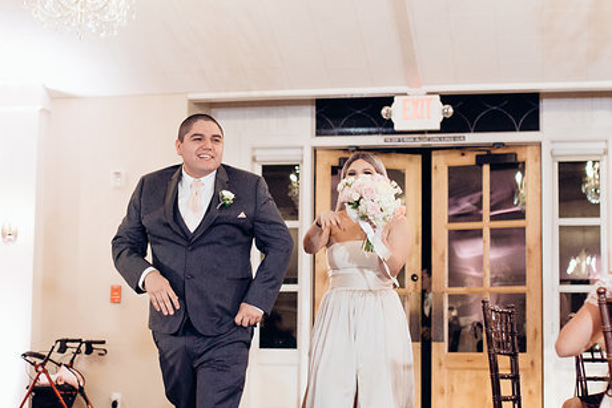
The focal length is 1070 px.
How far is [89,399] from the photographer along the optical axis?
8.33 m

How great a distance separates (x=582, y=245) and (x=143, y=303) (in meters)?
3.45

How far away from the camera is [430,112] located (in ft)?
27.8

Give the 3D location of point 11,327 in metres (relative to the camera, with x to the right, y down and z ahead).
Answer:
(-2.29, 0.96, 8.16)

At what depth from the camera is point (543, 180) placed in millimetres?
8502

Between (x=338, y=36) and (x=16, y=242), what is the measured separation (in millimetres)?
2966

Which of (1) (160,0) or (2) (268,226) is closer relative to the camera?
(2) (268,226)

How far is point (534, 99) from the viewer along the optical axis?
8563mm

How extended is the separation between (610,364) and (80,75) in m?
6.03

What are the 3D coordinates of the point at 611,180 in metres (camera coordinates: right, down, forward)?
(2.34, -0.18, 8.40)

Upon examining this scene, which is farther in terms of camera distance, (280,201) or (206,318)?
(280,201)

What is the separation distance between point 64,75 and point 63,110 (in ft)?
1.31

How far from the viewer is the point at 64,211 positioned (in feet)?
28.2

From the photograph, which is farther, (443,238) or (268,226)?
(443,238)

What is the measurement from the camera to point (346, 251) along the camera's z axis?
4.90m

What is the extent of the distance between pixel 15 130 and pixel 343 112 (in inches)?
104

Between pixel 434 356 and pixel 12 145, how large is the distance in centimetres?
375

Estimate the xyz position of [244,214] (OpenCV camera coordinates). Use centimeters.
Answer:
(-26, 4, 439)

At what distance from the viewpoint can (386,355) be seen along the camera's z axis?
4714 millimetres

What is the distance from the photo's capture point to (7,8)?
25.1 feet

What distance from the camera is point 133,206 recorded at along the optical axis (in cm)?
453

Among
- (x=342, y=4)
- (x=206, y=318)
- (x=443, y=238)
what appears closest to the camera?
(x=206, y=318)

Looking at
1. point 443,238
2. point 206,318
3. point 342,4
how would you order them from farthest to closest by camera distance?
1. point 443,238
2. point 342,4
3. point 206,318
